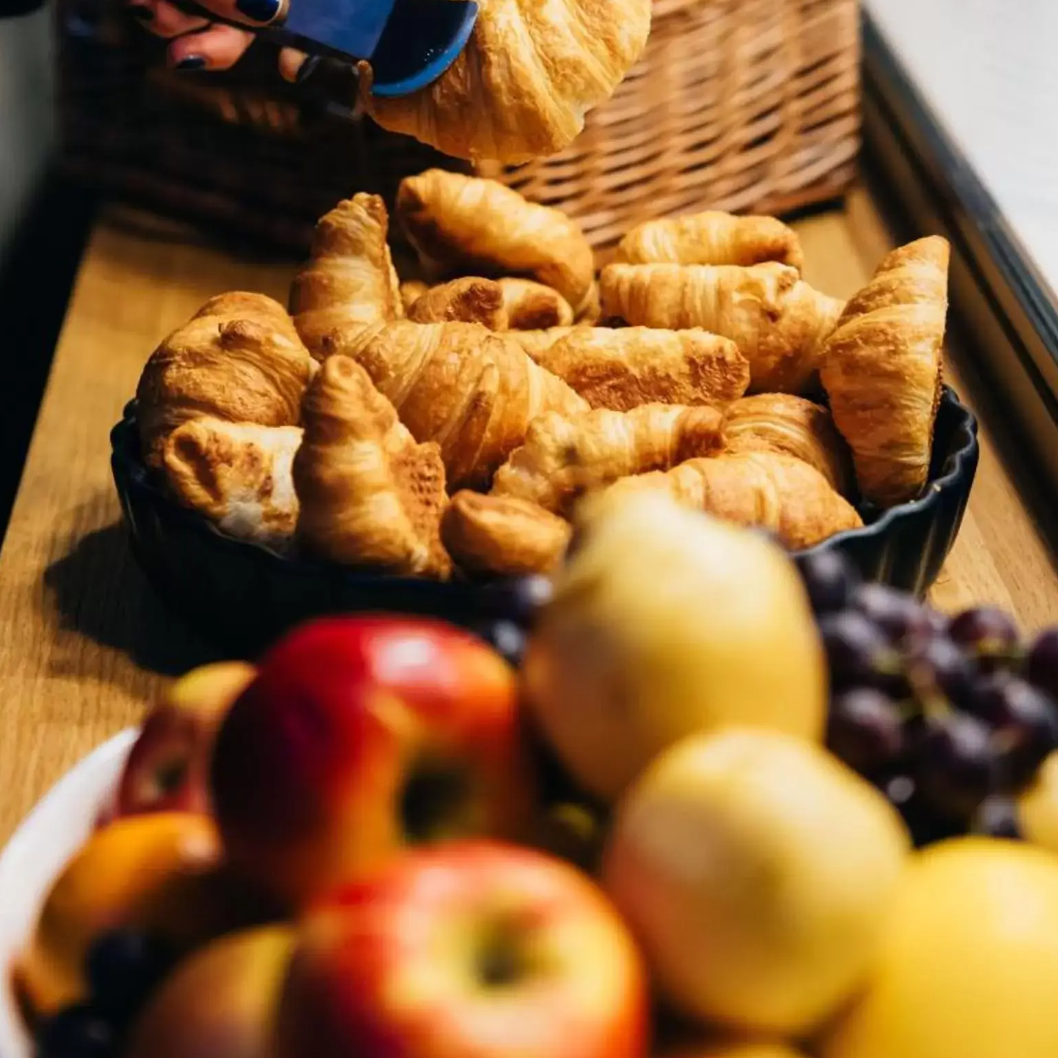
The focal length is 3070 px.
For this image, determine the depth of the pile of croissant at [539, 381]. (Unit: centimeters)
108.0 centimeters.

